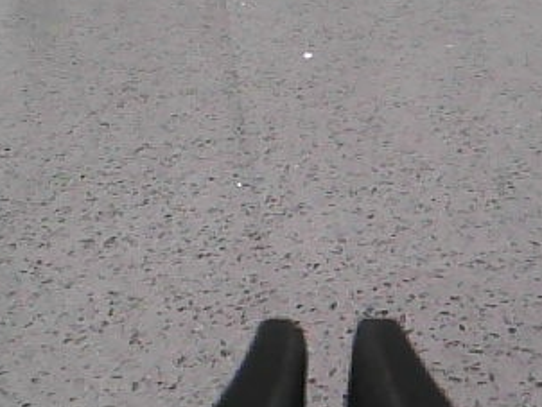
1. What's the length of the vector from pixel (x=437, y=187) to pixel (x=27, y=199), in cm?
~15 cm
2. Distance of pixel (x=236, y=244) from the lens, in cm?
~30 cm
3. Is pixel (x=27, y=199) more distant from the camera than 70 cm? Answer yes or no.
no
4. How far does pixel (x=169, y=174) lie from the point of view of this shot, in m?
~0.35 m
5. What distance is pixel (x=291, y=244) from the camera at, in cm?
~29 cm
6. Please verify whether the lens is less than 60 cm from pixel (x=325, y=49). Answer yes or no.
yes
